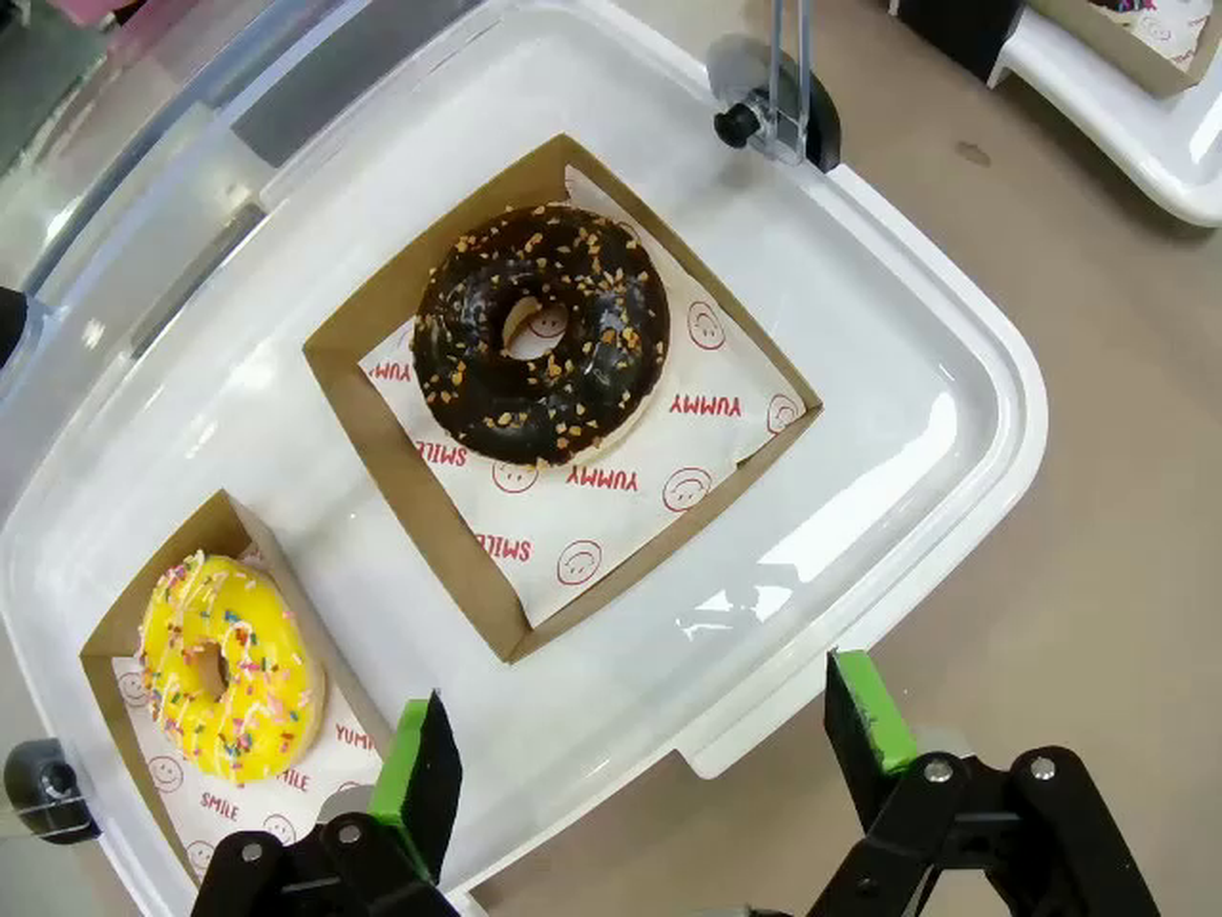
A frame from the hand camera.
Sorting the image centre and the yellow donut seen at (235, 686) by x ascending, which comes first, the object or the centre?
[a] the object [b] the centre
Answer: [a]
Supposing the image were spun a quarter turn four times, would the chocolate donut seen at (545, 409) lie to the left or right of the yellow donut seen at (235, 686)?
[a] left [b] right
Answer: [b]
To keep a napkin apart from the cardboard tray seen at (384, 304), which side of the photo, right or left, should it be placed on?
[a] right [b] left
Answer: [a]
